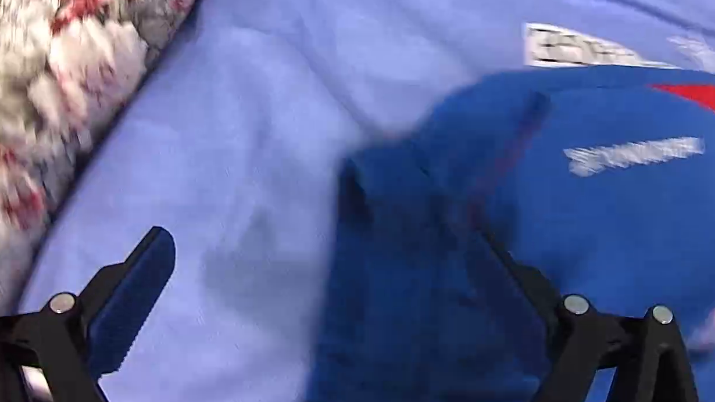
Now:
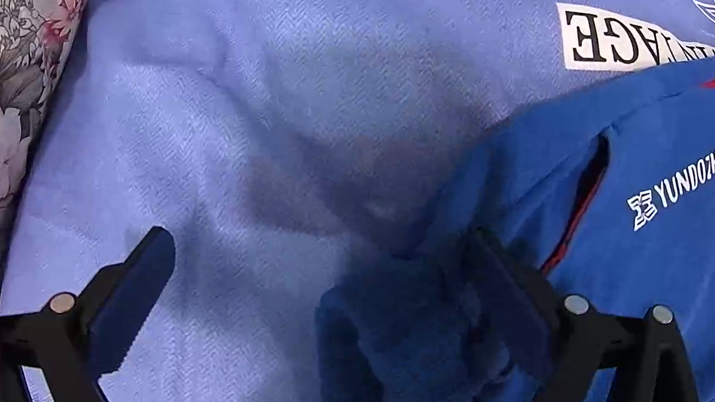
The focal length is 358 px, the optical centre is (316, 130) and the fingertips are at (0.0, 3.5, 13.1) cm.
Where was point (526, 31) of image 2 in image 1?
[503, 39]
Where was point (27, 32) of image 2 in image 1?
out of view
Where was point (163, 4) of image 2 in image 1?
out of view
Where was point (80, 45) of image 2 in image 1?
[191, 18]
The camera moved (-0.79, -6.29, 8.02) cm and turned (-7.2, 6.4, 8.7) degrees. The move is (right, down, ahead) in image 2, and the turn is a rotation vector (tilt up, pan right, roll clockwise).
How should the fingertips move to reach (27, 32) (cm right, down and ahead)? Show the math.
In image 1: out of view, so can't triangulate
Depth by eye ≈ 14.0 cm
Right of the camera ≈ -15.6 cm
Down from the camera ≈ -5.2 cm
From the fingertips = (right, down, depth) − fingertips = (-15.6, -5.2, 14.0) − (0.0, 3.5, 13.1) = (-15.6, -8.7, 0.9) cm
Between the fingers? no
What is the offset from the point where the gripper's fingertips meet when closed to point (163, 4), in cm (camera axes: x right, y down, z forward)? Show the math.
In image 1: out of view, so can't triangulate
Depth by eye ≈ 18.4 cm
Right of the camera ≈ -8.9 cm
Down from the camera ≈ -7.2 cm
From the fingertips = (right, down, depth) − fingertips = (-8.9, -7.2, 18.4) − (0.0, 3.5, 13.1) = (-8.9, -10.7, 5.3) cm
Between the fingers? no
